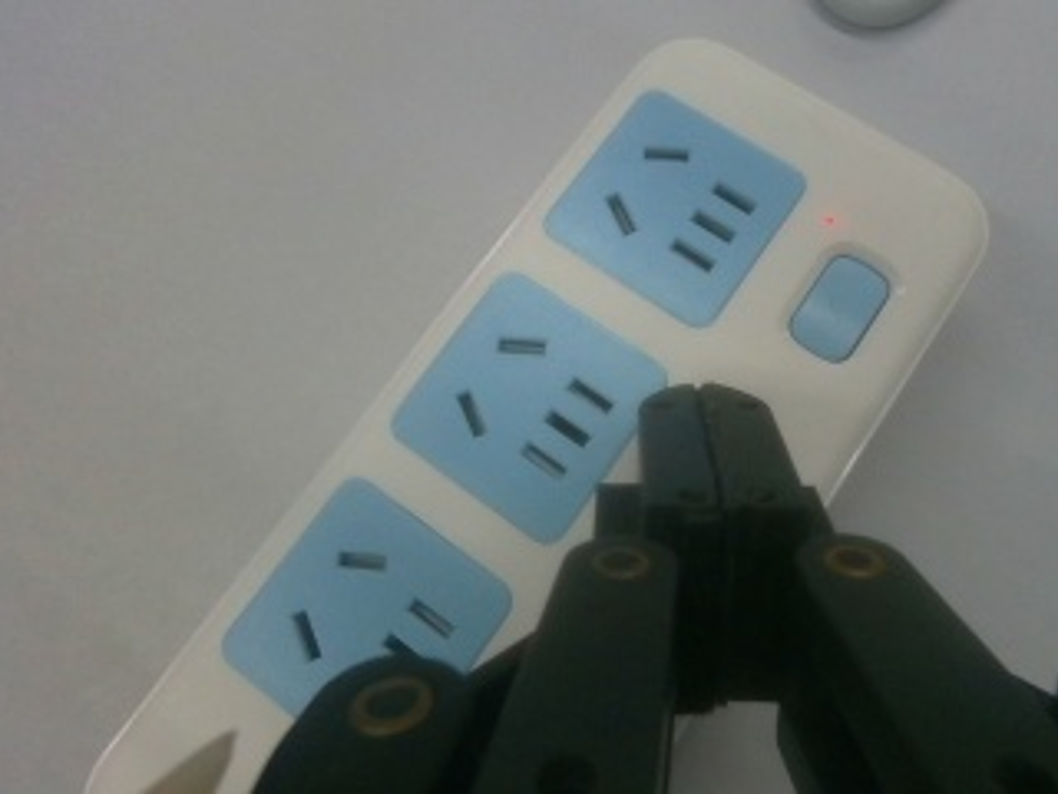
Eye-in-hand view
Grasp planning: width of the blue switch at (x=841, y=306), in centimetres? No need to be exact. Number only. 1
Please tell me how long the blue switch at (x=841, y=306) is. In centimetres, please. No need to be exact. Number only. 2
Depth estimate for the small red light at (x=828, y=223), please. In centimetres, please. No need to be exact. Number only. 12
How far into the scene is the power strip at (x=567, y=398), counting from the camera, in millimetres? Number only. 115
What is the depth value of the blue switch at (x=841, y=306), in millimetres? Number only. 117
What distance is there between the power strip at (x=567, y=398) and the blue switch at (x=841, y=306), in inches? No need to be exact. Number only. 2
